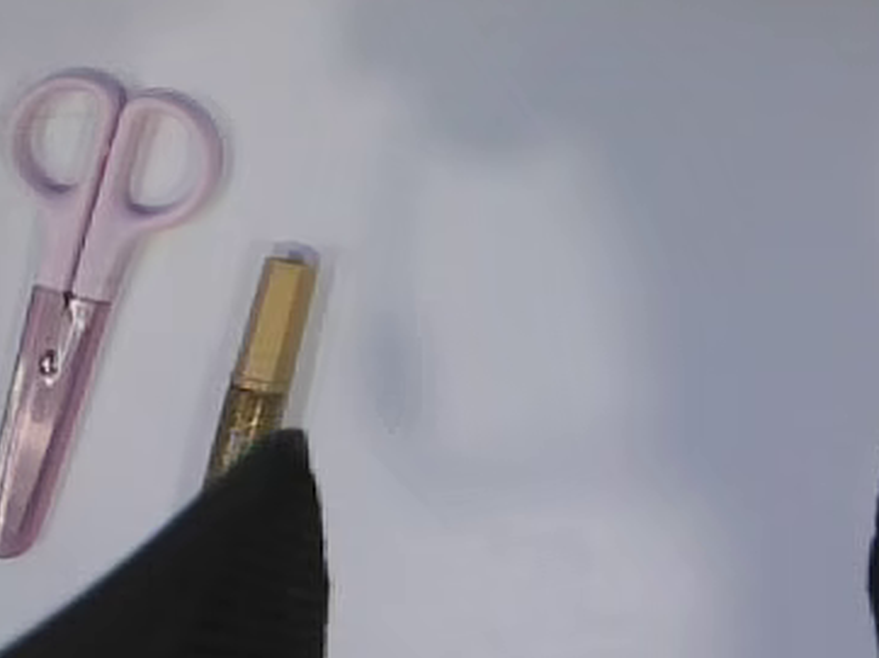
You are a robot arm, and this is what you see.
<question>Sideways distance, fingertips to the pink scissors at (x=81, y=304)? Measure in cm. Round it. Tell me briefly.</question>
<answer>Looks like 13 cm to the left.</answer>
<question>Would moving the gripper 40 cm in its pointing direction leave it still before the pink scissors at (x=81, y=304)? (yes/no)</question>
<answer>No</answer>
